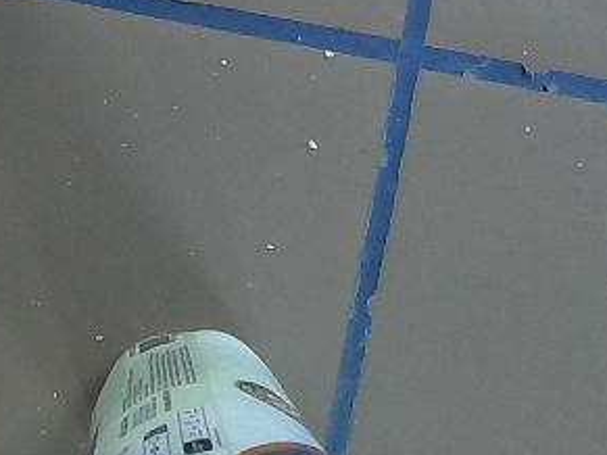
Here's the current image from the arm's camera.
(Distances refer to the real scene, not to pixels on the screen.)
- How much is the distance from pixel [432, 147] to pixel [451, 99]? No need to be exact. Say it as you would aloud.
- two centimetres
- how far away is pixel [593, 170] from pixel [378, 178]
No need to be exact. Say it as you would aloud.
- nine centimetres
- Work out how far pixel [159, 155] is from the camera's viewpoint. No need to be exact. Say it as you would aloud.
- thirty-nine centimetres
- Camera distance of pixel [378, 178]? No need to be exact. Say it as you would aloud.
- forty-one centimetres
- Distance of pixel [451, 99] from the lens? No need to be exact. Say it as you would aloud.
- forty-one centimetres
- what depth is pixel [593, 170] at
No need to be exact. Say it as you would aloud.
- forty-two centimetres
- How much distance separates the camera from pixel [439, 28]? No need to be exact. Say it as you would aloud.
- forty-one centimetres
